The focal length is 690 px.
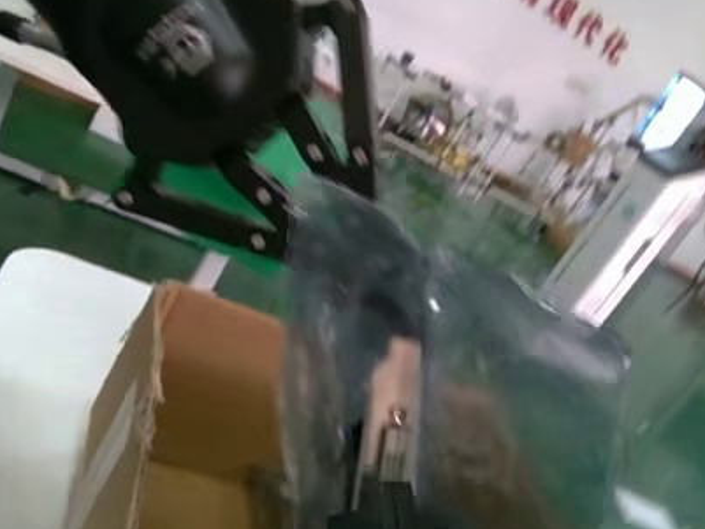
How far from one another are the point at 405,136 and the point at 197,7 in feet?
18.91

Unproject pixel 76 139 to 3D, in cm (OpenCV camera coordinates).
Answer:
(-112.5, -51.0, 279.0)

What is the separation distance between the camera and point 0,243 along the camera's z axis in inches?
77.33

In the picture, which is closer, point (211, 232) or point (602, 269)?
point (211, 232)

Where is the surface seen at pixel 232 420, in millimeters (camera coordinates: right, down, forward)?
(-98, 128, 567)

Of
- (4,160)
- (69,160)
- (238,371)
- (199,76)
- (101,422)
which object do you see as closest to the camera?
(199,76)

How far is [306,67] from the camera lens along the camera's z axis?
0.24 meters

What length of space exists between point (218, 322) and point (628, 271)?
283.0cm

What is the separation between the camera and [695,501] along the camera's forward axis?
2894mm

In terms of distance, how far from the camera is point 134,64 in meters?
0.23

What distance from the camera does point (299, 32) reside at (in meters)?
0.23

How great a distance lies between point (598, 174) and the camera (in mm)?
5904

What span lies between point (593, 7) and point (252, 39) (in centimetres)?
684.1

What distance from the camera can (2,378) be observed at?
58.0 cm

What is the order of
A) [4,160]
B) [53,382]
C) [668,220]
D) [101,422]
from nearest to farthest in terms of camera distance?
[101,422], [53,382], [4,160], [668,220]

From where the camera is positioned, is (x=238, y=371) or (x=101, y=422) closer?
(x=101, y=422)

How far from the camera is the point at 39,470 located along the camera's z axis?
20.54 inches

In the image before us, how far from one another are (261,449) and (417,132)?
215.88 inches

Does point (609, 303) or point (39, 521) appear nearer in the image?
point (39, 521)

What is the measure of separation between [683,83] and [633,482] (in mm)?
5020

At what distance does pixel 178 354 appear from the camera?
1.735 feet

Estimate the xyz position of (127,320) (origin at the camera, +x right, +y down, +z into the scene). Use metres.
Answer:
(-0.240, 0.060, 0.737)
